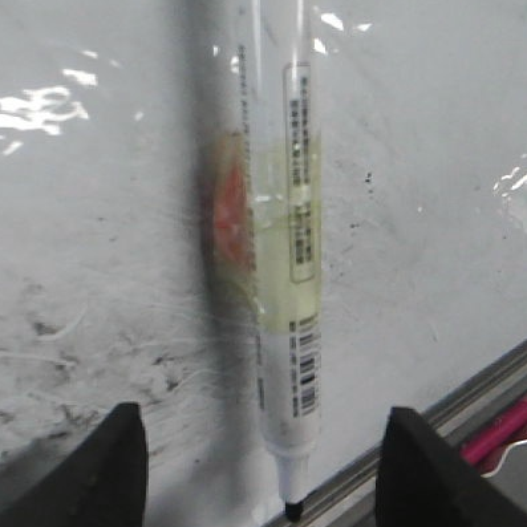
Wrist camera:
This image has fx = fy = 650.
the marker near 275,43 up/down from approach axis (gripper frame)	Up by 67 millimeters.
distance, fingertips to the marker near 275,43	79 millimeters.
